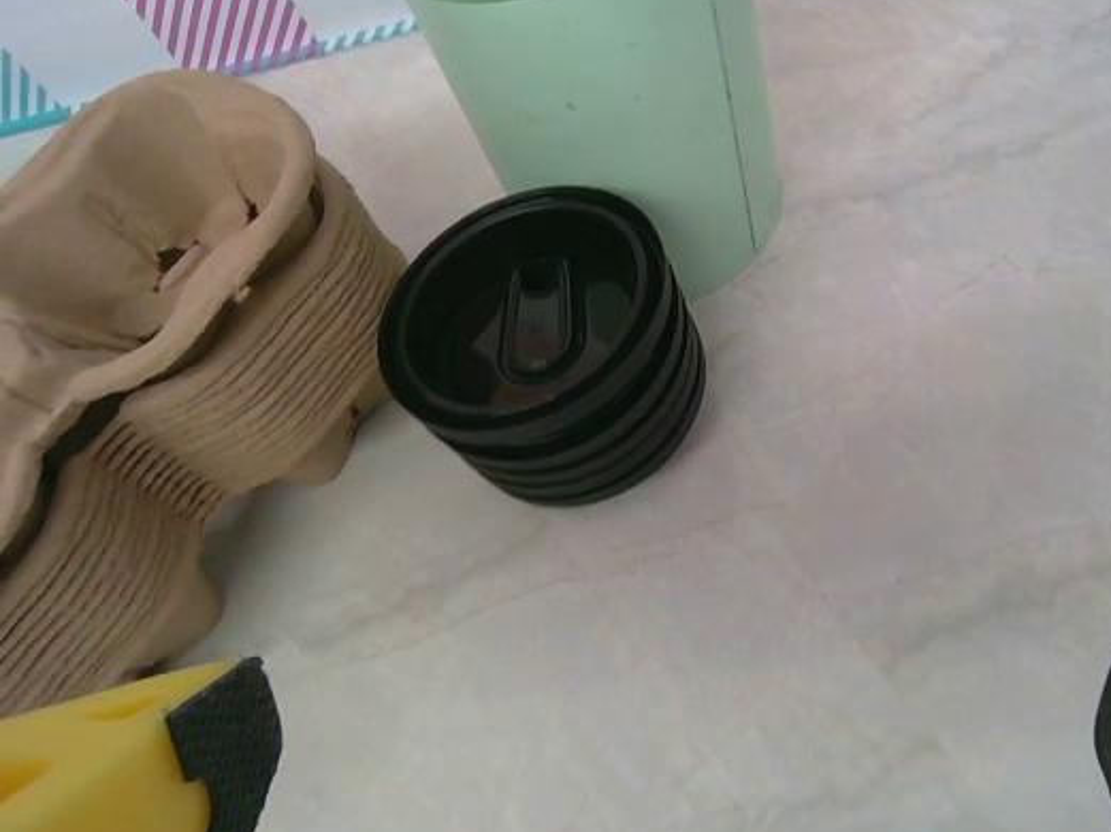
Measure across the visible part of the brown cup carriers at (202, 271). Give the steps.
Actual size ≈ 18.4 cm
Edges: (202, 73), (202, 636)
Apparent size = 636 − 73 = 563 px
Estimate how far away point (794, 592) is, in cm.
25.4
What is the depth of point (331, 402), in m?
0.264
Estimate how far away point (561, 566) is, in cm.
27.5
